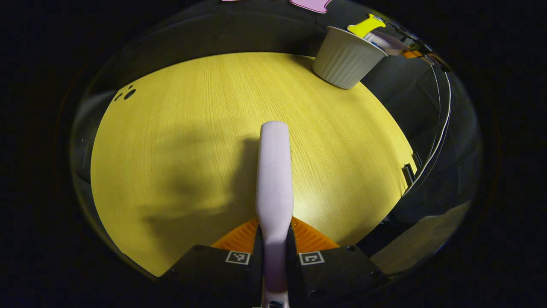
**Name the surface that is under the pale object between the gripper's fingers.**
a yellow wood-grain tabletop

**Depth reading at the surface at column 331, row 100, in centimetres? Return JSON.**
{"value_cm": 27.3}

**Please identify which of the desktop at column 179, row 141 and the point at column 274, row 179 is nearest the camera. Return JSON.**
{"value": "point at column 274, row 179"}

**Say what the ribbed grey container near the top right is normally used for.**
holding things or trash

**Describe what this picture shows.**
A gripper with orange fingers holds a long pale lilac object over a yellow wood-grain tabletop, with a grey ribbed bin holding something yellow near the far edge.

